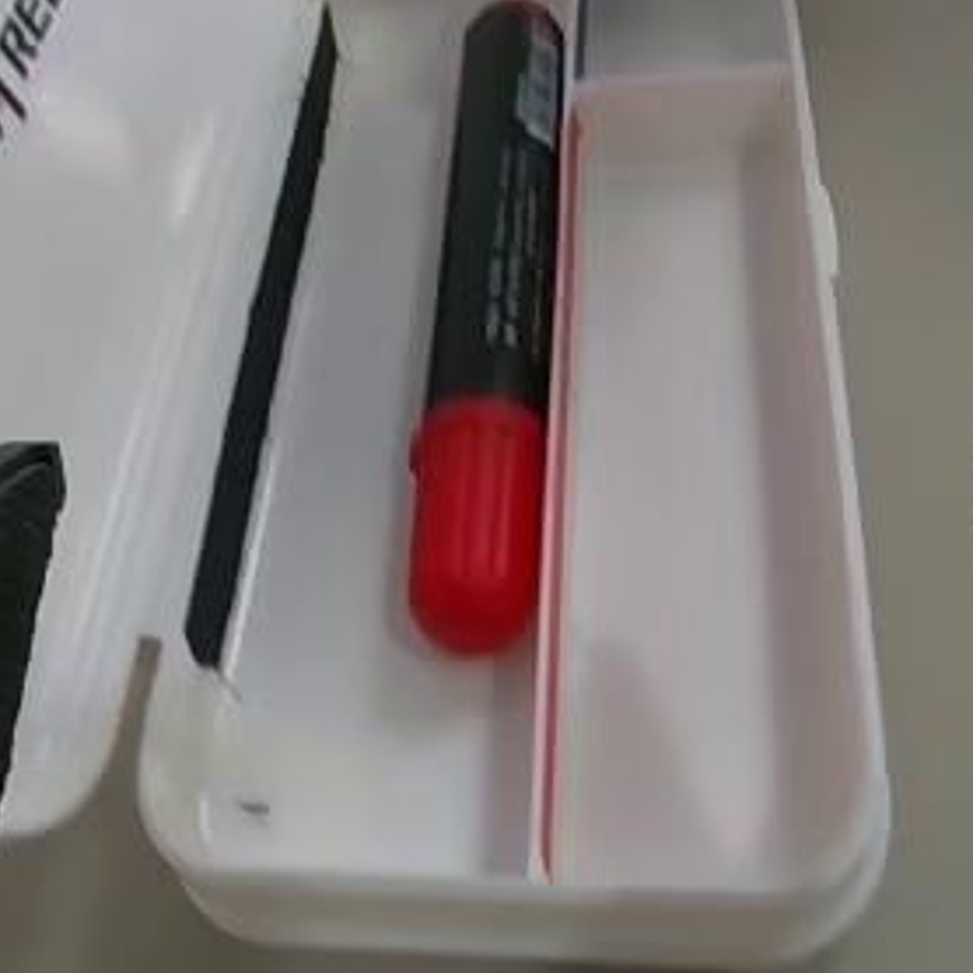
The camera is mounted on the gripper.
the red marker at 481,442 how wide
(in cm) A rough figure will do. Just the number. 2
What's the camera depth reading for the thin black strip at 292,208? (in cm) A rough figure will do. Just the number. 24
